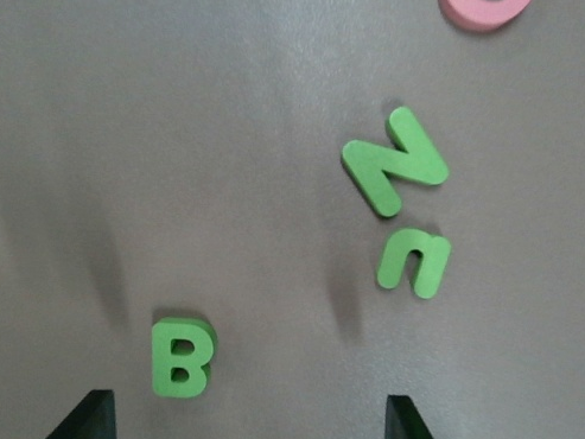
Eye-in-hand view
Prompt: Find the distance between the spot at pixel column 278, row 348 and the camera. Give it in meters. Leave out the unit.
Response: 0.186

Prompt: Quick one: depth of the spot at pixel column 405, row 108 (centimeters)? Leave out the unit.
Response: 17.0

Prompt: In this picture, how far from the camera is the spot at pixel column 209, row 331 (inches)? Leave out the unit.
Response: 7.2

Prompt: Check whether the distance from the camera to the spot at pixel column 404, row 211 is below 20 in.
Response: yes

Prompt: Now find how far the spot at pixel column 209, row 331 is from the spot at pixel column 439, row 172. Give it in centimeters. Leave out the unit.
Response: 10.8

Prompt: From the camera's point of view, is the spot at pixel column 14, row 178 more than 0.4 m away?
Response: no

